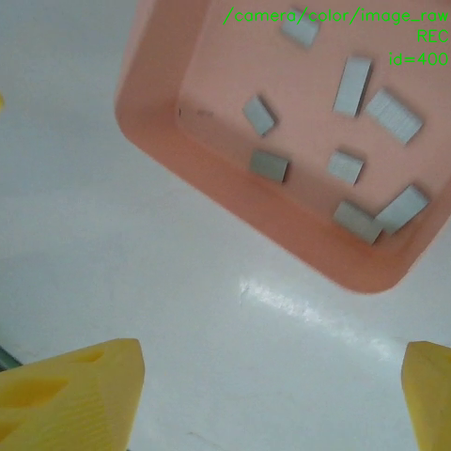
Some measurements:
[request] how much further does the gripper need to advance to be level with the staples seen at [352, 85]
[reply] Roughly 5.0 inches ahead of the tips.
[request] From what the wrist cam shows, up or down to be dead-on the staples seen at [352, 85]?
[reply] Looks like up.
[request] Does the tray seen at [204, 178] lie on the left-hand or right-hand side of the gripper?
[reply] Hmm, left.
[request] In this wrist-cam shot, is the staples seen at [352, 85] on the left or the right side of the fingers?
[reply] It's right for the staples seen at [352, 85].
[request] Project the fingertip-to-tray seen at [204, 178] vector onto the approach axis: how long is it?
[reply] Close to 5.0 inches.
